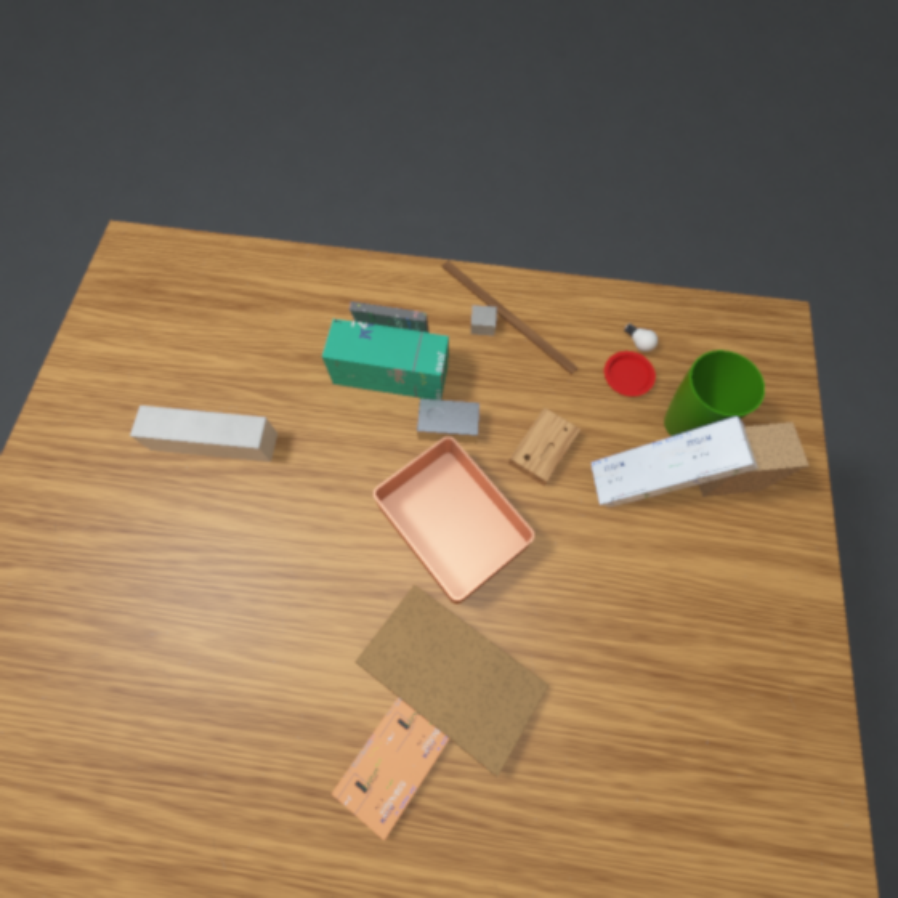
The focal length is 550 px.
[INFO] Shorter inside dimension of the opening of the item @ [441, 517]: 8.9cm
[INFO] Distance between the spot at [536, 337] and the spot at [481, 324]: 6.3cm
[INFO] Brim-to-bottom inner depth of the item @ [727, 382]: 8.4cm
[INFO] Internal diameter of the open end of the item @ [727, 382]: 6.3cm
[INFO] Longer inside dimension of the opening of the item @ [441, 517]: 12.2cm
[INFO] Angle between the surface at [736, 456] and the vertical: 51 deg
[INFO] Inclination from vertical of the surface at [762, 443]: 90 deg
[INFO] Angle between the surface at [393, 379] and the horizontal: 90 deg
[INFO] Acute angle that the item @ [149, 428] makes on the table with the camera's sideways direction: 6 deg
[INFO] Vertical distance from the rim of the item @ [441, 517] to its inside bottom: 4.0cm
